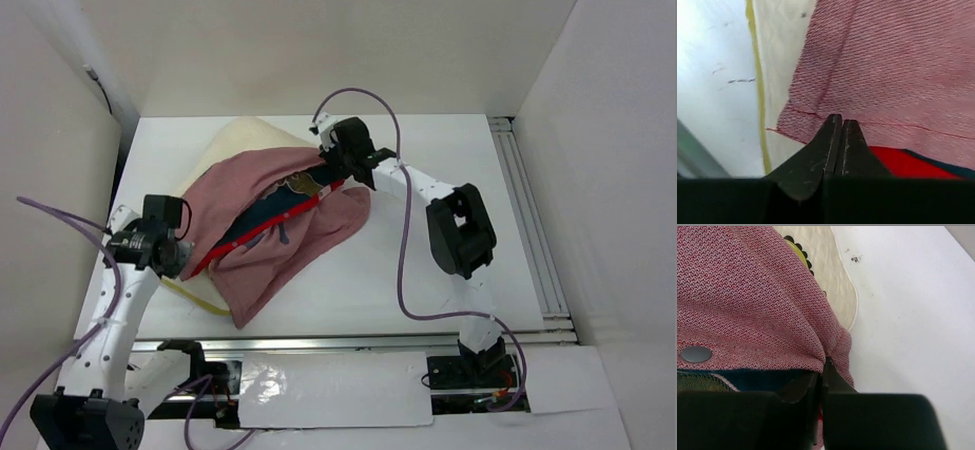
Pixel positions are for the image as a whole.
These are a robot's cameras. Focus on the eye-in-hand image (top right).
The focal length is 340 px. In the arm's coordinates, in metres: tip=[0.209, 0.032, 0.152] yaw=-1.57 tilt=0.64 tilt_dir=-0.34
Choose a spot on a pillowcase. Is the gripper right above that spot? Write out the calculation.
Pillowcase: at (968, 24)
Spot straight below the gripper: (808, 60)
Gap right in the picture ≈ 0.059 m
Gap up in the picture ≈ 0.044 m
Picture right, in the arm's axes = (cos(yaw), sin(yaw)) = (cos(-1.57), sin(-1.57)) = (0.001, -1.000)
Picture up, in the arm's axes = (-sin(yaw), cos(yaw)) = (1.000, 0.001)
Move = gap right × picture right + gap up × picture up = 0.059 × (0.001, -1.000) + 0.044 × (1.000, 0.001) = (0.044, -0.059) m
Target = tip + move = (0.209, 0.032) + (0.044, -0.059) = (0.253, -0.027) m
Length of the move = √(0.044² + (-0.059)²) = 0.074 m
Lined up (within 0.02 m)? 0.074 ≥ 0.02, so no
